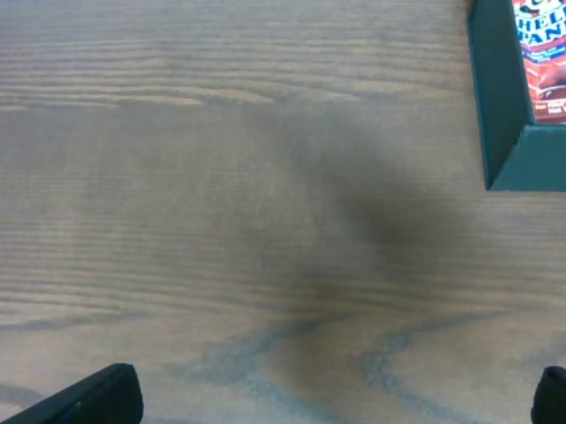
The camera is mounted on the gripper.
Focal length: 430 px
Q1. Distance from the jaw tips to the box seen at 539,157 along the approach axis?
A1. roughly 19.8 cm

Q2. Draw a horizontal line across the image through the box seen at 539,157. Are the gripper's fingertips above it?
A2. no

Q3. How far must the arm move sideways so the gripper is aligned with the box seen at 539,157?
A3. right by 13.2 cm

